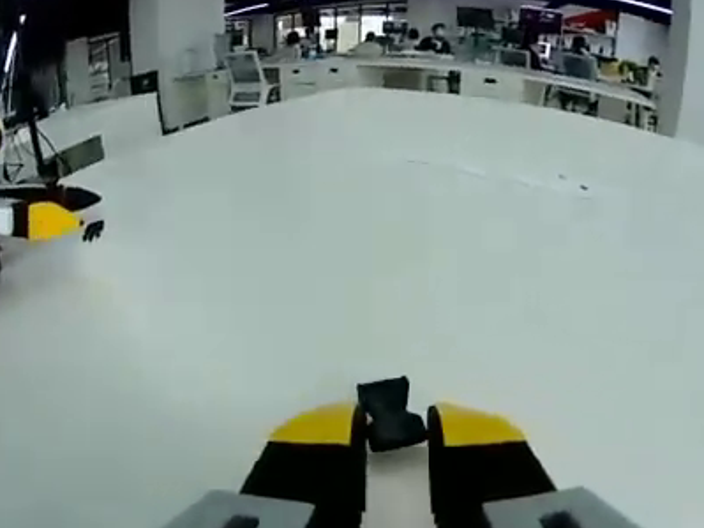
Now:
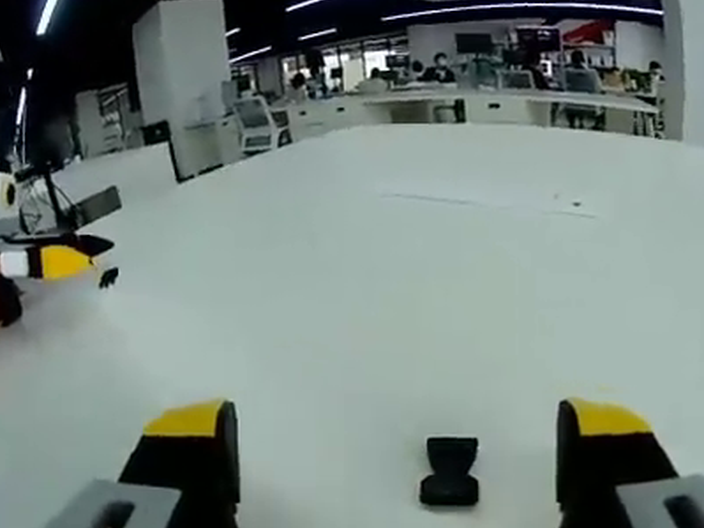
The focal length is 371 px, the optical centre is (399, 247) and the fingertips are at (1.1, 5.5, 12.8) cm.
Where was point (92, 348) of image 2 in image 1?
[72, 309]
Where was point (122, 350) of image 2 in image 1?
[106, 313]
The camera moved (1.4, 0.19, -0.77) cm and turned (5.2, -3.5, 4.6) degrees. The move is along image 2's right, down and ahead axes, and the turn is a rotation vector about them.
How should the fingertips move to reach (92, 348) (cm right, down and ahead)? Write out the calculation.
Same point in image 1: (72, 309)
Lens distortion: too large to triangulate
Estimated depth ≈ 18.7 cm
Right of the camera ≈ -21.7 cm
Down from the camera ≈ 7.2 cm
Offset = (right, down, depth) - fingertips = (-21.7, 7.2, 18.7) - (1.1, 5.5, 12.8) = (-22.8, 1.7, 5.9) cm
Is that point where the fingertips would close? no
